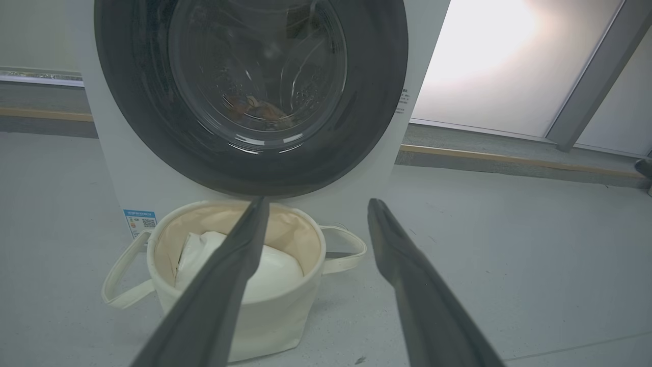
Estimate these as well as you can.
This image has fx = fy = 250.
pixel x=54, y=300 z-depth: 1.7 ft.
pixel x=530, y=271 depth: 2.7 ft.
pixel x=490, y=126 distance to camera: 5.6 ft.
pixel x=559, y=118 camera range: 5.6 ft.
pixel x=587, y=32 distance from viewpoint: 4.5 ft.
